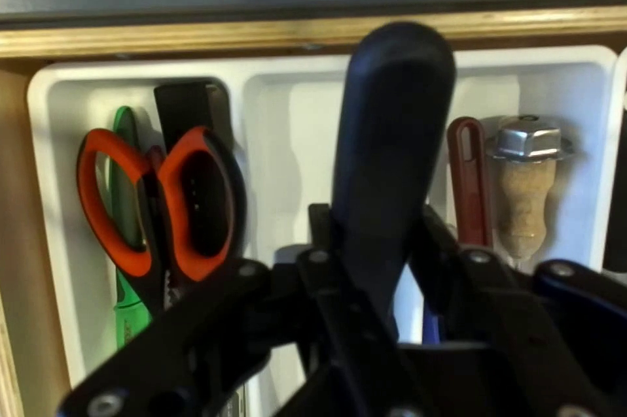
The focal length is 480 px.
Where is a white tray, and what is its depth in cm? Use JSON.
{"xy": [289, 67], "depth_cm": 22.7}
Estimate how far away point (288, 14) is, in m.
0.176
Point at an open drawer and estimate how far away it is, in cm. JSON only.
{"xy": [11, 208], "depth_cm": 21.6}
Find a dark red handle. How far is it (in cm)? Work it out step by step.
Location: (470, 189)
Edge pixels: (451, 183), (484, 180)
Size in pixels = √((484 − 451)² + (183 − 180)²) = 33 px
Real size ≈ 1.8 cm
Depth = focal length × real size ÷ size in pixels = 480 × 1.8 ÷ 33 = 26.2 cm
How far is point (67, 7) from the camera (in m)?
0.161
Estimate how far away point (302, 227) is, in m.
0.289
